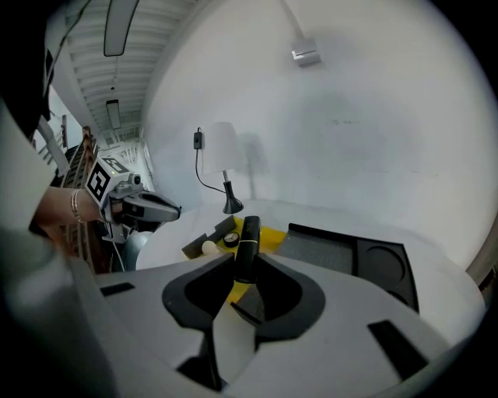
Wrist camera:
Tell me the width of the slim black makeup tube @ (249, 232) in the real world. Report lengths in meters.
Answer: 0.022
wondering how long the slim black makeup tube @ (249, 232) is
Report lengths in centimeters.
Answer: 7.2
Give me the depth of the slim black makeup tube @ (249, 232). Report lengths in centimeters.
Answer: 13.0
